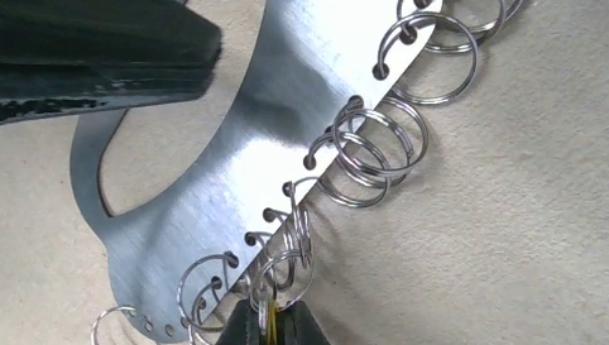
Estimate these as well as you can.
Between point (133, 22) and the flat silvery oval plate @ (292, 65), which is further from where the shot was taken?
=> The flat silvery oval plate @ (292, 65)
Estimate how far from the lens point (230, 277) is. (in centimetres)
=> 16.9cm
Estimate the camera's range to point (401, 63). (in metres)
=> 0.139m
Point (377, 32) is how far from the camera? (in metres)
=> 0.140m
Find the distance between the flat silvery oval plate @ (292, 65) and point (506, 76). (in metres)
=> 0.054m
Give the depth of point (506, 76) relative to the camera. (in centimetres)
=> 12.9cm
